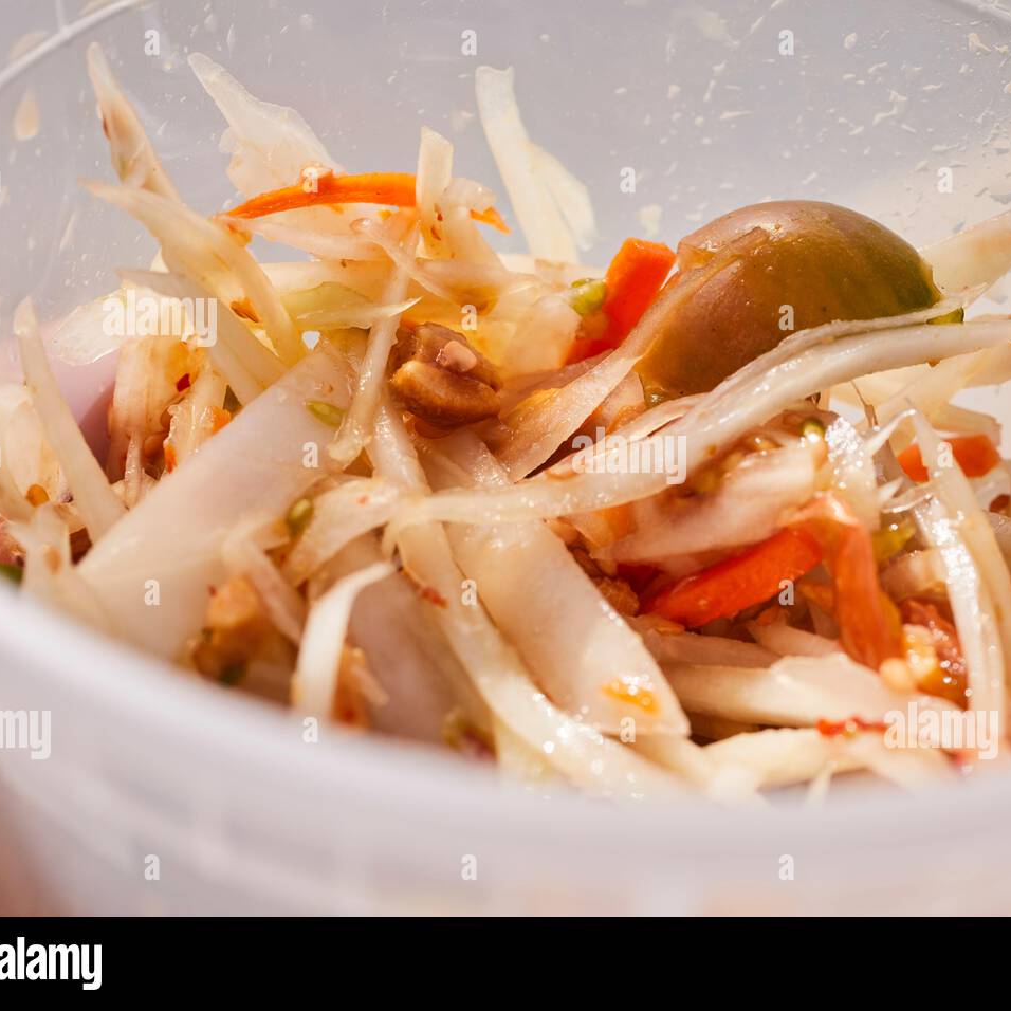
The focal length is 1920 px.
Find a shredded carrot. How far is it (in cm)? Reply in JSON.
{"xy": [349, 195], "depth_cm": 21.1}
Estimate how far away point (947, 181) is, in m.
0.245
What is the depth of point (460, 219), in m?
0.211
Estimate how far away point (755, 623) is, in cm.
19.2
